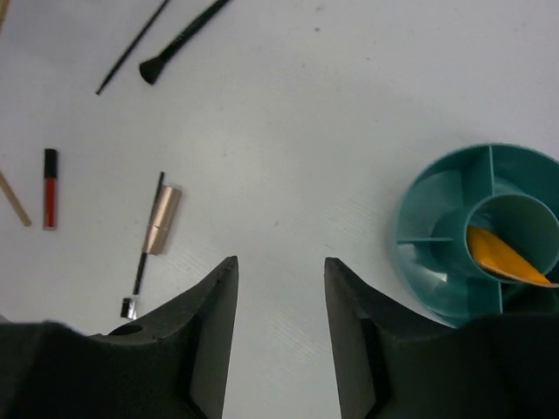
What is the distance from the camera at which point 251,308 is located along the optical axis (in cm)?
37.0

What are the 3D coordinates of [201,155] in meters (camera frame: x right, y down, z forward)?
(-0.097, -0.066, 0.403)

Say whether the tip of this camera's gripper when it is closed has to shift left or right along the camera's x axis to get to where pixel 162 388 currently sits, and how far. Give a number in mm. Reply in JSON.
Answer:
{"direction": "left", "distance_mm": 19}

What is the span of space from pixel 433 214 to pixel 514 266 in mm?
116

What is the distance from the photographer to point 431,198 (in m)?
0.336

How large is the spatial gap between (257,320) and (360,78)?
0.291 m

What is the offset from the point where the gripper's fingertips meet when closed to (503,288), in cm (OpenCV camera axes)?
(17.6, 3.7, 12.1)

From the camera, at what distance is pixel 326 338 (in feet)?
1.159

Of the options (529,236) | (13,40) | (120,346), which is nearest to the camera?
(120,346)

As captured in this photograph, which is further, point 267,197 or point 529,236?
point 267,197

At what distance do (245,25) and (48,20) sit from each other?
283 mm

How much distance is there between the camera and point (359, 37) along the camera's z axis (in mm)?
391

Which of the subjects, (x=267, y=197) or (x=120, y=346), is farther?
(x=267, y=197)

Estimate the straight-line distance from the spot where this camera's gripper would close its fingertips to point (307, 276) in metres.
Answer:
0.223

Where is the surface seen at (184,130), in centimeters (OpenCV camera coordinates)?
(-11.9, -9.8, 41.1)

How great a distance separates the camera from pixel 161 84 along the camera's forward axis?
42.5cm

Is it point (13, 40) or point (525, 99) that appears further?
point (13, 40)

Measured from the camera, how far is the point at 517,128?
35.1cm

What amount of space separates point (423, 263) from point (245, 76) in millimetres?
288

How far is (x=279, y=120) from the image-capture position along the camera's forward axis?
393 millimetres

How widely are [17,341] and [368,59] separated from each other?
0.417 meters

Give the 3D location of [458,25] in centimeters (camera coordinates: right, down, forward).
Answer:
(19.2, -20.5, 37.4)

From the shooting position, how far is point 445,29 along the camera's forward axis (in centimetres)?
37.6

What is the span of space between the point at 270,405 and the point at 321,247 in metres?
0.172

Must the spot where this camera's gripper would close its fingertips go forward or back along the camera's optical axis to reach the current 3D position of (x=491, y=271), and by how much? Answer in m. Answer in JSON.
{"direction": "forward", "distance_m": 0.088}

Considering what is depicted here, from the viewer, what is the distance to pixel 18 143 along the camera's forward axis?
1.468 ft

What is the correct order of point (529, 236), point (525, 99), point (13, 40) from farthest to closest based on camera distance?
point (13, 40) → point (525, 99) → point (529, 236)
